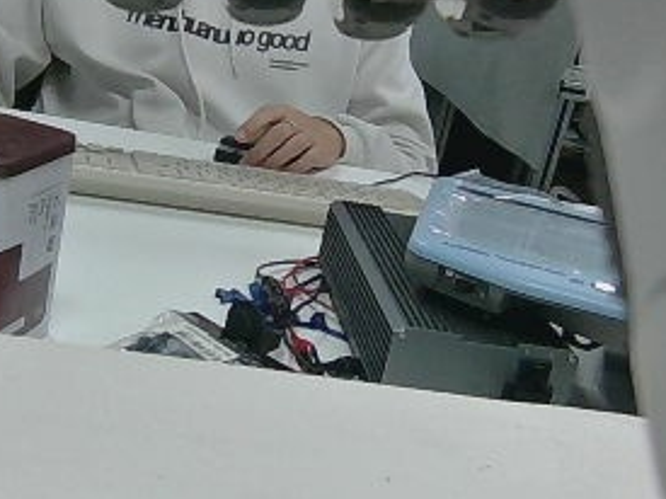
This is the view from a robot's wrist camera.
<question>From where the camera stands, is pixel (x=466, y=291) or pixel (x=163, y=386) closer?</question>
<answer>Pixel (x=163, y=386).</answer>
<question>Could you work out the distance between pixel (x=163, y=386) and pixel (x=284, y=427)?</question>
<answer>Approx. 5.8 centimeters.</answer>
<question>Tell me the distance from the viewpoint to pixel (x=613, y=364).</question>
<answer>Approx. 73.0 centimeters.</answer>
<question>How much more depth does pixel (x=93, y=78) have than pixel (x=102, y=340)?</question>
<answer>Approx. 67.1 centimeters.</answer>
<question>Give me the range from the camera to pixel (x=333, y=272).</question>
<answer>Approx. 84.3 centimeters.</answer>
